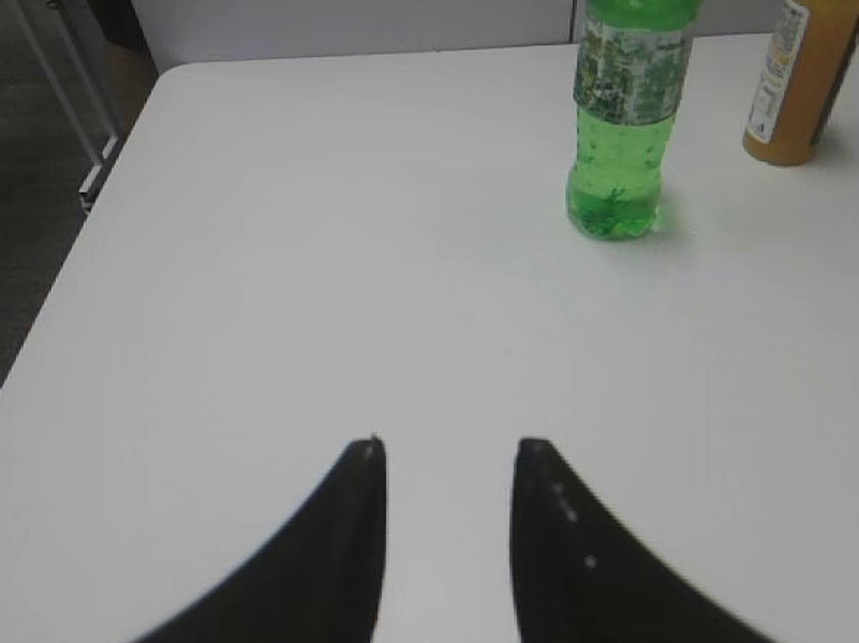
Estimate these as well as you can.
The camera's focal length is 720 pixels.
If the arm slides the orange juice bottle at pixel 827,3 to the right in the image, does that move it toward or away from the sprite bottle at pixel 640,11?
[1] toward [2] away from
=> [2] away from
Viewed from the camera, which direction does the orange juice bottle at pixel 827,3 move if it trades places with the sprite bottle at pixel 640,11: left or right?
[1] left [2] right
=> [1] left
